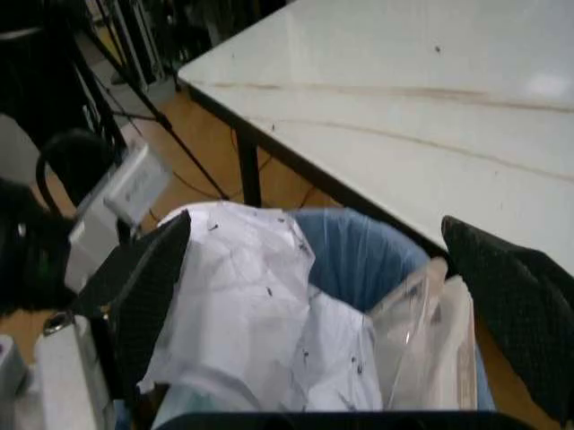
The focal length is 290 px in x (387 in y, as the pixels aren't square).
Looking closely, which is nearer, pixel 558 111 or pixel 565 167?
pixel 565 167

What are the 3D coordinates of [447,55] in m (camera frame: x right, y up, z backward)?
(0.223, 0.165, -0.393)

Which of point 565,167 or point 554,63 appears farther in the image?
point 554,63

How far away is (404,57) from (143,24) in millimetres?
2728

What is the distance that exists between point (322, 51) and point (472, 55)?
0.743ft

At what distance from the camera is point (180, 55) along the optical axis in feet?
7.540

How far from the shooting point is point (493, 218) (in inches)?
8.85

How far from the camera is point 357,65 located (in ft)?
1.428

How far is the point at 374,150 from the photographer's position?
0.309m

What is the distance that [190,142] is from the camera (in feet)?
6.709

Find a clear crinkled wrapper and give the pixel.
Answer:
(430, 341)

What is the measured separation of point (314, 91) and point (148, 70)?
2.756 meters

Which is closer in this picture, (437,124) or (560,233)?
(560,233)

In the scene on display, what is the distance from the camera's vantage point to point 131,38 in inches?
98.78

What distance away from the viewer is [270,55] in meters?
0.549

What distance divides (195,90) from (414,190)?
0.453m

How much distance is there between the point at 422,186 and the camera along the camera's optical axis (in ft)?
0.860

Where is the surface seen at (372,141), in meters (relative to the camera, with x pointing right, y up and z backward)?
(0.097, 0.062, -0.319)
